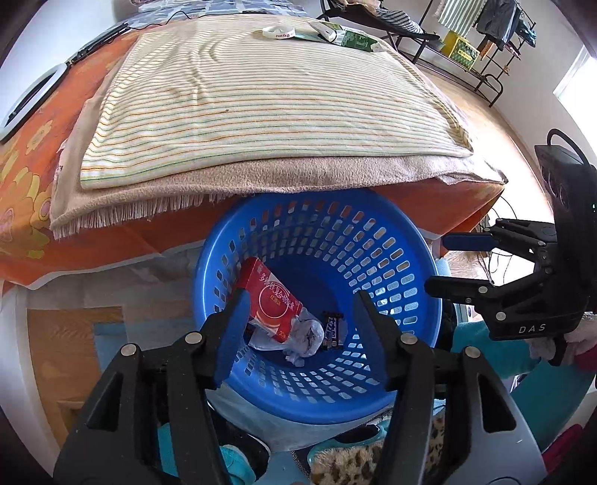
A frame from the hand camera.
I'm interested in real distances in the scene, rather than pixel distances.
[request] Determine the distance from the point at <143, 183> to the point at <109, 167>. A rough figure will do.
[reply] Approximately 4 cm.
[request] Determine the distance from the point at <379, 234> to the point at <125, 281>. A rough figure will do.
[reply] Approximately 47 cm.
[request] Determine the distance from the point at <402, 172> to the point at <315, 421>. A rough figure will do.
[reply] Approximately 24 cm.
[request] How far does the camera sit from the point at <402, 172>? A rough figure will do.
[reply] I'd estimate 20 cm.
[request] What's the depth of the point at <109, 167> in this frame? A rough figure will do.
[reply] That's 13 cm.
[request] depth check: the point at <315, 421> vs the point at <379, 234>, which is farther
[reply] The point at <379, 234>.
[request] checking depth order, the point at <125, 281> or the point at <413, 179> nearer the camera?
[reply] The closer one is the point at <413, 179>.
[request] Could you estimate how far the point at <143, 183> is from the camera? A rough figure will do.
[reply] It's 14 cm away.
